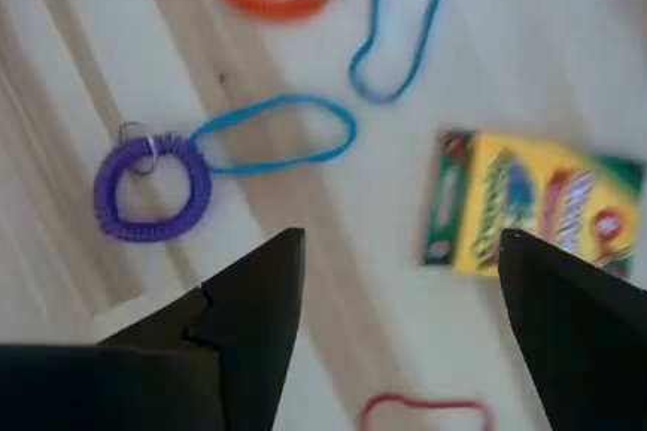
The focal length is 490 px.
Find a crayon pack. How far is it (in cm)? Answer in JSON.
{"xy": [535, 206], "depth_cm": 24.6}
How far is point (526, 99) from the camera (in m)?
0.25
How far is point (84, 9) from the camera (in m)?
0.21
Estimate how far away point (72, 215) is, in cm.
22.1
